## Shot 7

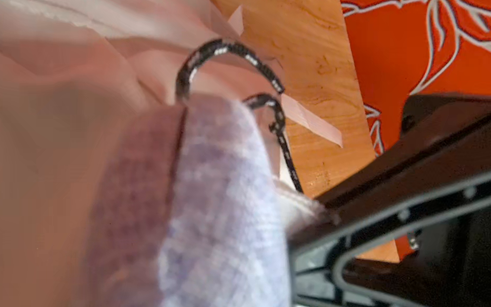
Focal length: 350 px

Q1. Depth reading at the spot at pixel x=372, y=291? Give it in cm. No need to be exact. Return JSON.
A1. {"answer_cm": 9}

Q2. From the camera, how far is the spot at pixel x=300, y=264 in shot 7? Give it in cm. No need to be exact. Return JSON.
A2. {"answer_cm": 9}

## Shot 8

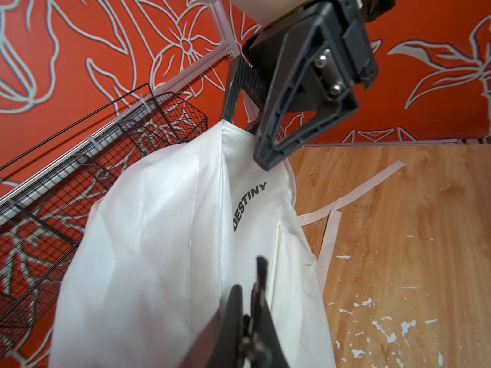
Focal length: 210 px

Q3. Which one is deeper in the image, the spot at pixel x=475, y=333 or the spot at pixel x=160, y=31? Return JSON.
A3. {"answer": "spot at pixel x=160, y=31"}

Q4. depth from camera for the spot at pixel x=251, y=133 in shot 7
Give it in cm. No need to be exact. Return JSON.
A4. {"answer_cm": 8}

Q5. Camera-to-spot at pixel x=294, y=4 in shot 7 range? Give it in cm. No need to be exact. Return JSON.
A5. {"answer_cm": 53}

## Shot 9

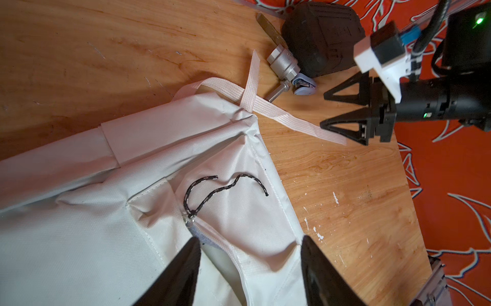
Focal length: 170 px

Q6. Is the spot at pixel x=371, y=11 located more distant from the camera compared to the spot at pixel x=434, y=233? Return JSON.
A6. {"answer": false}

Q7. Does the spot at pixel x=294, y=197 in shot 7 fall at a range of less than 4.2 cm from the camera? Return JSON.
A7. {"answer": false}

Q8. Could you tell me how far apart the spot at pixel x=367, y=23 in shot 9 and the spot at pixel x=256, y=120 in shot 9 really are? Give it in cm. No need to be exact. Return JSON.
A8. {"answer_cm": 55}

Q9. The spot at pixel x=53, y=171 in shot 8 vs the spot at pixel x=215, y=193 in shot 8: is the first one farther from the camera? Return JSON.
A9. {"answer": true}

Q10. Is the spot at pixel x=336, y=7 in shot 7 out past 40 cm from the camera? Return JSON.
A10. {"answer": true}

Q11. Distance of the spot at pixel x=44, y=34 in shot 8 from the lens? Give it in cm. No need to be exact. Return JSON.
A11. {"answer_cm": 37}

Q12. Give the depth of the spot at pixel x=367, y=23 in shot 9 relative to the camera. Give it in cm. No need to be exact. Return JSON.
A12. {"answer_cm": 53}

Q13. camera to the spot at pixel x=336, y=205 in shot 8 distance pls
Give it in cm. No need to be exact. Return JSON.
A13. {"answer_cm": 56}

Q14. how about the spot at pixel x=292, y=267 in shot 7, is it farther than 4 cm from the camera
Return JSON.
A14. {"answer": true}

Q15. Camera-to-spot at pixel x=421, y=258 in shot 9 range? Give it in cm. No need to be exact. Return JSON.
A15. {"answer_cm": 52}

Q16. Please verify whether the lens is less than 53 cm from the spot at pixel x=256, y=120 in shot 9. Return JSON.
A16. {"answer": true}

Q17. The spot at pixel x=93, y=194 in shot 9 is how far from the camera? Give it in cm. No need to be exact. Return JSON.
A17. {"answer_cm": 15}

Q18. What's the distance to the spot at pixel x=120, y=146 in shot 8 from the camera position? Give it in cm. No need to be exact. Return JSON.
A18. {"answer_cm": 49}

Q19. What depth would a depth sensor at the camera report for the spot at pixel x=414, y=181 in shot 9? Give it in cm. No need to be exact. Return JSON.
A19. {"answer_cm": 62}

